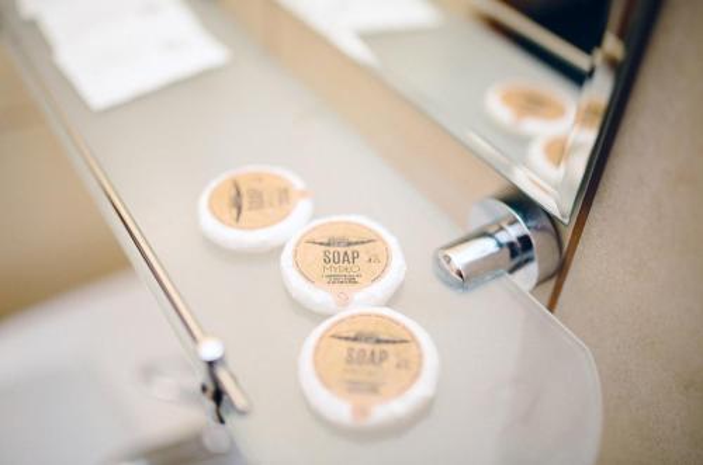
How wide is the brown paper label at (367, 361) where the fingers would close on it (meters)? Approx. 0.035 m.
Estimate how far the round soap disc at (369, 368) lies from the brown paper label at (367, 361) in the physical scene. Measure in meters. Approx. 0.003 m.
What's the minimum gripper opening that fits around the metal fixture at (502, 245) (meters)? Approx. 0.043 m.
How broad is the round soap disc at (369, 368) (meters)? Approx. 0.046 m.
